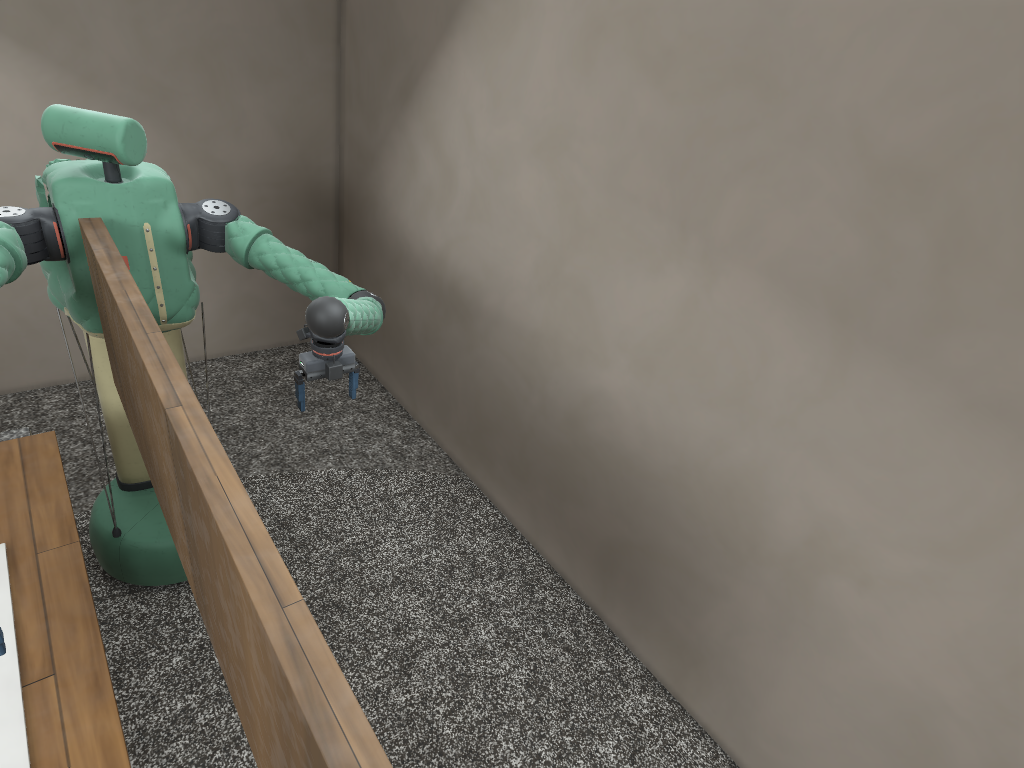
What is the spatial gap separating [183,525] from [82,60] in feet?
7.986

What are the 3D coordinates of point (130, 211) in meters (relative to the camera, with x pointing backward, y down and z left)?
(-1.601, -0.465, 1.029)

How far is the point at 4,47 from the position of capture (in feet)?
7.598

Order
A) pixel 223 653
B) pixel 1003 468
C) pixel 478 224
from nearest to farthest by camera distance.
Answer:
pixel 223 653 → pixel 1003 468 → pixel 478 224

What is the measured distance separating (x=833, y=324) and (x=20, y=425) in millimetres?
3345

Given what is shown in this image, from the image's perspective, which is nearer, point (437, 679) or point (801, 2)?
point (801, 2)

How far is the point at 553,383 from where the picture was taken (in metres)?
2.287

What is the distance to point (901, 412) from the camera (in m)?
1.347

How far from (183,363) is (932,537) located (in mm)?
2315

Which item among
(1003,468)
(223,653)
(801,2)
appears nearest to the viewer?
(223,653)

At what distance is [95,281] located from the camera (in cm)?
149.6

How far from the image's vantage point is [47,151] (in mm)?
2551

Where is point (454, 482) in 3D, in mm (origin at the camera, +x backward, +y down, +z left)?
(-2906, 482, 282)

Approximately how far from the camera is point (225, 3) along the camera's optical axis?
266.8 centimetres

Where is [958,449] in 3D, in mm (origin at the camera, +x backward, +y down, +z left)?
(-1275, 141, -959)

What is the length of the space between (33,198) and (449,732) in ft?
9.174

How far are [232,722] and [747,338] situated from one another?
1.907 m

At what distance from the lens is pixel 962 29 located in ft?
3.686

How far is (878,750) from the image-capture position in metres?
1.564

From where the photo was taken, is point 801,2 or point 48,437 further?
point 48,437

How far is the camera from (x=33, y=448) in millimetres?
1590

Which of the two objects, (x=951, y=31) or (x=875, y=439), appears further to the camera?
(x=875, y=439)

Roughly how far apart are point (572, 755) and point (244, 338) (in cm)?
282.3
